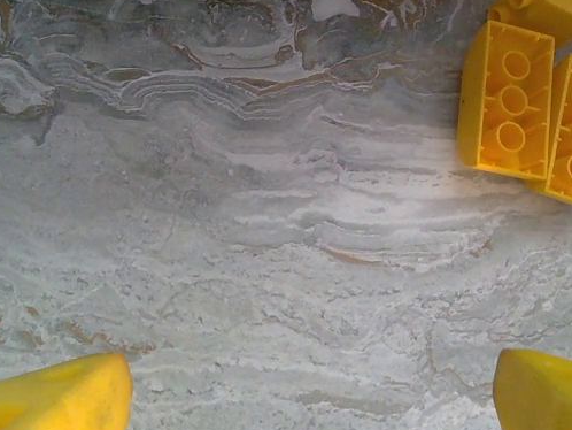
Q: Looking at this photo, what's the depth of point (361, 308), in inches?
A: Around 7.2in.
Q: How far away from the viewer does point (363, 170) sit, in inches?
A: Around 7.5in.
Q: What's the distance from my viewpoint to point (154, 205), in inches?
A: Around 7.0in.
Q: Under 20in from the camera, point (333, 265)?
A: Yes.
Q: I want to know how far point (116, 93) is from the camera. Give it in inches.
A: Around 7.1in.
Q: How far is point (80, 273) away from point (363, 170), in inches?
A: Around 4.7in.
